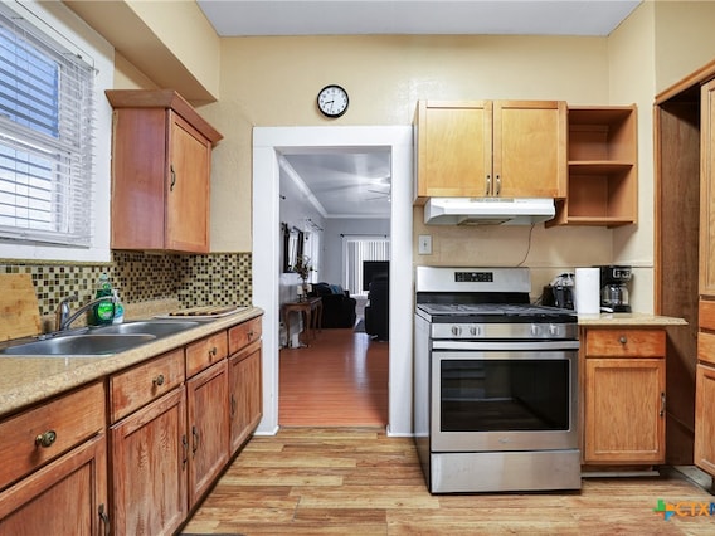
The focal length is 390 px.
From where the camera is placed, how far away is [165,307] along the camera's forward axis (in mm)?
2443

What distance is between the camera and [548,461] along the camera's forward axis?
1906 millimetres

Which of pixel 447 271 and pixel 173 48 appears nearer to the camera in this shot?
pixel 173 48

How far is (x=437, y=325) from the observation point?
1.90m

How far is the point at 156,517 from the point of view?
1.35 m

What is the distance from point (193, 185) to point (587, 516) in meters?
2.63

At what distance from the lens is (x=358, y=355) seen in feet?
16.4

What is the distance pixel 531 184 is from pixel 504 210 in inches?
9.4

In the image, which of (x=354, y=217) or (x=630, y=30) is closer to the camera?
(x=630, y=30)

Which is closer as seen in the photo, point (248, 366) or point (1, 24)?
point (1, 24)

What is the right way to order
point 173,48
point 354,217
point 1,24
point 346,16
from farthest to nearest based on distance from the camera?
point 354,217 → point 346,16 → point 173,48 → point 1,24

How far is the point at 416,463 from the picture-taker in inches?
86.8

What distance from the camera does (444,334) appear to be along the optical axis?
1906 millimetres

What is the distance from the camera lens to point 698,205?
84.9 inches

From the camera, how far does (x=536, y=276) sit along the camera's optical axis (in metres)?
2.57

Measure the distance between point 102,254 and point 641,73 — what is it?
10.4 feet

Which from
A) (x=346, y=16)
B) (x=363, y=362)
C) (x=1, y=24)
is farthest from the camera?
(x=363, y=362)

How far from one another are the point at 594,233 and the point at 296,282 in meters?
5.08

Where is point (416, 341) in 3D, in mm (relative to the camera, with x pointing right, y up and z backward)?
(376, -473, -2494)

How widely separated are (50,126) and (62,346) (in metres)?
0.95

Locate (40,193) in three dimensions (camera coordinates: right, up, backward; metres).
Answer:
(-1.33, 0.32, -1.63)

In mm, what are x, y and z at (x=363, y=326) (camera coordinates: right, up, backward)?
(111, -1150, -7625)

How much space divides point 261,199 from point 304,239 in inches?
189
